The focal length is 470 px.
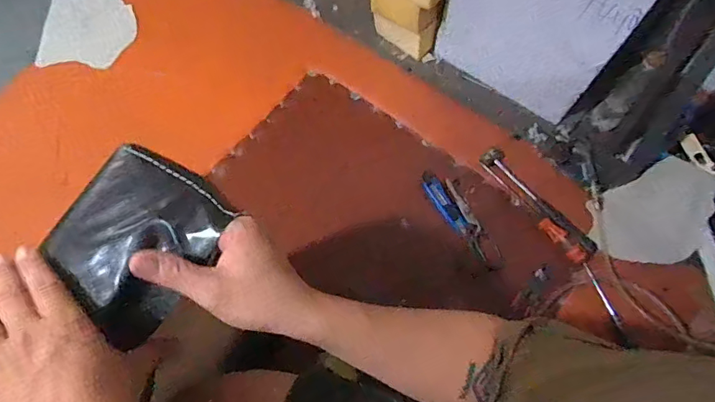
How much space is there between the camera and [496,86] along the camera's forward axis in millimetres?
1012

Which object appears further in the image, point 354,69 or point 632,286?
point 354,69

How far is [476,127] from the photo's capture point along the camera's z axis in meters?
1.011

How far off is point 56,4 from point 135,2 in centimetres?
16.1

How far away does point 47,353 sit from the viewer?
308 mm

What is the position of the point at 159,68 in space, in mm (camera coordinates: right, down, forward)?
(-448, -300, 1062)

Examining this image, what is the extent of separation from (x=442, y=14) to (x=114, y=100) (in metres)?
0.724

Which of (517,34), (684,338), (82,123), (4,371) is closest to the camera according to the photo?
(4,371)

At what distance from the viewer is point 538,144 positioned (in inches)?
38.36

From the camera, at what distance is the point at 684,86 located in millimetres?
841

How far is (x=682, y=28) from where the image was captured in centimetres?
77.3

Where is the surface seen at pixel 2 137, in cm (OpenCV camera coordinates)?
(-71.9, -12.9, 95.1)

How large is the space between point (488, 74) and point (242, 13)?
0.584 metres

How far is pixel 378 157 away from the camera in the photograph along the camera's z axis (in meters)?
0.999

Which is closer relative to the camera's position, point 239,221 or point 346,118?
point 239,221

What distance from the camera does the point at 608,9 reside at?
729 mm

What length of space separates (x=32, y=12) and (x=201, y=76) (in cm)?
41.0

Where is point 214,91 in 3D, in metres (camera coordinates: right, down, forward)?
(-0.328, -0.252, 1.079)

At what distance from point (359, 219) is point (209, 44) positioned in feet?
1.753

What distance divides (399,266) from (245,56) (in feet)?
1.954

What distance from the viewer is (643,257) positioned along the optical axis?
0.906 m

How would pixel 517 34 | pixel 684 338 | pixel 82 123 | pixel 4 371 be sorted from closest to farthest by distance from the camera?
pixel 4 371 < pixel 684 338 < pixel 517 34 < pixel 82 123

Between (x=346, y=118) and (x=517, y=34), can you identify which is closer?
(x=517, y=34)
